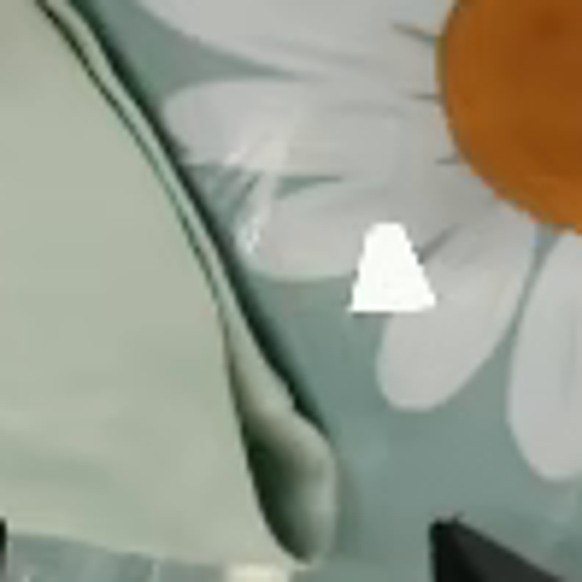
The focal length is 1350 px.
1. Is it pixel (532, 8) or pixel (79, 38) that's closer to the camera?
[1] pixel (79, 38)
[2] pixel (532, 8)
2
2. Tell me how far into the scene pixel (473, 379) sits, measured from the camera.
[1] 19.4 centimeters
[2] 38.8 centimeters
1
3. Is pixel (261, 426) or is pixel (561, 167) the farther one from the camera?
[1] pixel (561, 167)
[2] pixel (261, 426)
2
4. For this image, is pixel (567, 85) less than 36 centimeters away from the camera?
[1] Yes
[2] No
1
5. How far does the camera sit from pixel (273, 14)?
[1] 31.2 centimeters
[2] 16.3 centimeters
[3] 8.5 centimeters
2
